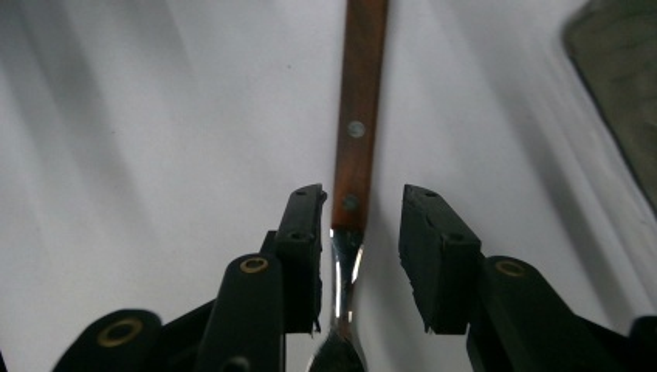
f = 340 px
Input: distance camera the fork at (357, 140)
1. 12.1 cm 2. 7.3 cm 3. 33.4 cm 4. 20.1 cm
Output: 1
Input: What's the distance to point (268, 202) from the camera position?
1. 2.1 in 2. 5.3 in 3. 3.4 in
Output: 2
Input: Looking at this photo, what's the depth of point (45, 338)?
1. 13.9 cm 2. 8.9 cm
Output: 1
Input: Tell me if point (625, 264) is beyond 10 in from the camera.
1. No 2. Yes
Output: 1
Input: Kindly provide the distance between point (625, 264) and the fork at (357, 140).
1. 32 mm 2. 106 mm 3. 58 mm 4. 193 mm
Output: 2
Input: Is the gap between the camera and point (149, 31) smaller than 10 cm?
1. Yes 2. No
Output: 2
